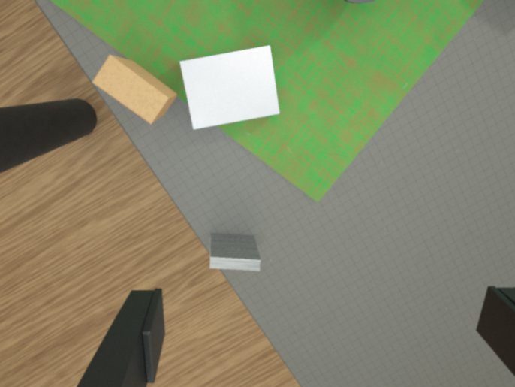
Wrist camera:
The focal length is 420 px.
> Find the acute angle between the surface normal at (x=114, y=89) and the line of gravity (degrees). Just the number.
0
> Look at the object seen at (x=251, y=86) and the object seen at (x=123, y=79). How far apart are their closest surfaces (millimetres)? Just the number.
9
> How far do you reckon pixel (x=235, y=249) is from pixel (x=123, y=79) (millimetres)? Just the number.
195
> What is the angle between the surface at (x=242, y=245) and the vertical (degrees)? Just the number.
0
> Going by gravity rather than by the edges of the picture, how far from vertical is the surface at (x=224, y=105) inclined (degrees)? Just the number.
90
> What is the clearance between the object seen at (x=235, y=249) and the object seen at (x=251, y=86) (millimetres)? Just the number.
116
